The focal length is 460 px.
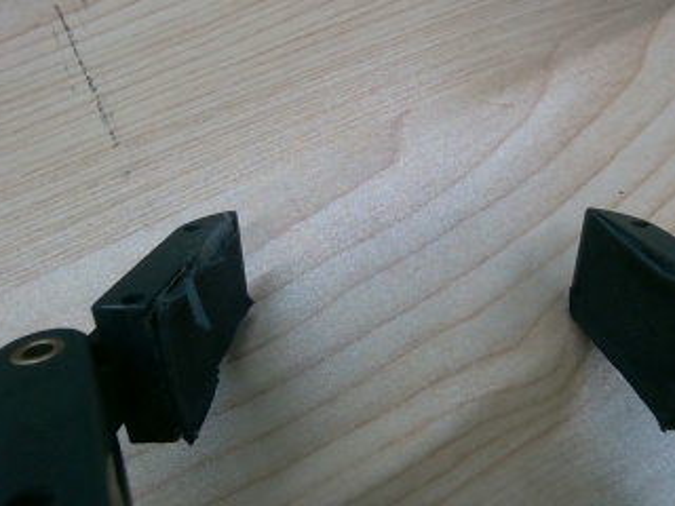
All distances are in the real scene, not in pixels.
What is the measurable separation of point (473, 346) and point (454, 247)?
0.95 inches

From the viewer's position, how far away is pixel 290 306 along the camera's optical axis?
10.5 centimetres

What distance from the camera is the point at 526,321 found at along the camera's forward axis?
9.9cm

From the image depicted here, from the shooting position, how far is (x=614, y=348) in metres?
0.076

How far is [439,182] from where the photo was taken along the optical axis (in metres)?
0.116

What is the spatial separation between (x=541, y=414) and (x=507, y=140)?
70mm

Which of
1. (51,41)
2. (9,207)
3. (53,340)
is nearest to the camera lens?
(53,340)

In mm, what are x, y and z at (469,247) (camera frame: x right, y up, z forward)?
(32, 1, 108)

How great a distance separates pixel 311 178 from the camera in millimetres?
119

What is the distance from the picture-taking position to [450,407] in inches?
3.67

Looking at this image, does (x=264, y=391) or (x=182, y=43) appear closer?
(x=264, y=391)

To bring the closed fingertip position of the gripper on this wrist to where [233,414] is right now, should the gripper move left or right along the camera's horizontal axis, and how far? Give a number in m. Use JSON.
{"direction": "left", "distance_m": 0.036}

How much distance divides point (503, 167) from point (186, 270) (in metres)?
0.083

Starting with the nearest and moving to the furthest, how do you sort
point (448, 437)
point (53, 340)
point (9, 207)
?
point (53, 340), point (448, 437), point (9, 207)

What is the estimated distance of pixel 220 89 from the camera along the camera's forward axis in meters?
0.133

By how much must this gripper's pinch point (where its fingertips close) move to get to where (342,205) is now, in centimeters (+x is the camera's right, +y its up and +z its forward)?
(-1.3, 0.7, 0.8)

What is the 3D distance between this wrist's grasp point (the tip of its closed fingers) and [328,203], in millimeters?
21

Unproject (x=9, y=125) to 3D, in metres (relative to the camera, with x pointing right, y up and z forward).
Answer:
(-0.089, 0.035, 0.133)

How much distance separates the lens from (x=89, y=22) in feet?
0.486

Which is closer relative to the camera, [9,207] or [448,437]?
[448,437]

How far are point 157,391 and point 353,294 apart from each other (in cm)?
4.9

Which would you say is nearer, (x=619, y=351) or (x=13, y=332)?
(x=619, y=351)

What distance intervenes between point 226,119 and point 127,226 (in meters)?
0.039

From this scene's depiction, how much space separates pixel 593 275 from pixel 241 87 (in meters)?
0.105

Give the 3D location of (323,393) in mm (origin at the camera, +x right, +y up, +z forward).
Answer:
(-3, -29, 97)

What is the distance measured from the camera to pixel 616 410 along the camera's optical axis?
0.295 ft

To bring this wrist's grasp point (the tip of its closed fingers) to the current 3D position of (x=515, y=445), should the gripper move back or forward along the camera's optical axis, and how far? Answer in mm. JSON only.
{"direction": "back", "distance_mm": 18}
